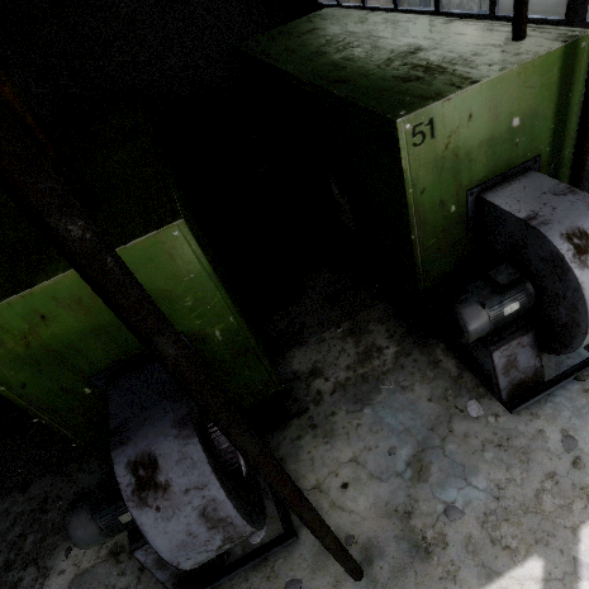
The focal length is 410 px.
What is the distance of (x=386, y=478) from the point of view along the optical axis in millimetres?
4202

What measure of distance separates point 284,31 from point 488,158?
215 inches

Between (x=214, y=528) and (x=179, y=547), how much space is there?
0.29 meters

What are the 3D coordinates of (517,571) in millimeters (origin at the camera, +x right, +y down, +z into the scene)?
(1938, 2413, 3260)

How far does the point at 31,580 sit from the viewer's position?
469cm

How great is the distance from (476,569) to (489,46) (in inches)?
195

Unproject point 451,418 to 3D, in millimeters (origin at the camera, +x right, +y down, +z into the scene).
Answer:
(1804, 1429, 4440)

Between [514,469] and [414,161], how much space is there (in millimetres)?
3175

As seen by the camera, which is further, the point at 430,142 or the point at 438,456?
the point at 438,456

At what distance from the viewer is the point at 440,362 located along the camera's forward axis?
5.02 meters

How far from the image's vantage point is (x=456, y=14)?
6.36m

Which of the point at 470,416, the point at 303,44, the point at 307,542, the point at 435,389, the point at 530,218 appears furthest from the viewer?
the point at 303,44

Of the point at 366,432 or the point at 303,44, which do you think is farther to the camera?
the point at 303,44

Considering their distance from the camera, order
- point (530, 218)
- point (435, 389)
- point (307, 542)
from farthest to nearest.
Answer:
point (435, 389)
point (307, 542)
point (530, 218)

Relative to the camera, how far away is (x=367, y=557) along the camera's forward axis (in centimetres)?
372

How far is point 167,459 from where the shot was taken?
3074mm

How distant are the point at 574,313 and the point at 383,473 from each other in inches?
98.0

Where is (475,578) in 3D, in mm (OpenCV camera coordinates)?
(1597, 2500, 3327)

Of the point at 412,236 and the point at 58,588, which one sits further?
the point at 58,588

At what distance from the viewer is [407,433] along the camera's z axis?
14.7 feet

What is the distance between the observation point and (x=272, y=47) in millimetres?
6890

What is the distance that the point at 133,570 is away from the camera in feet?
14.4

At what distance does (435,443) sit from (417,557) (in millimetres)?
1149
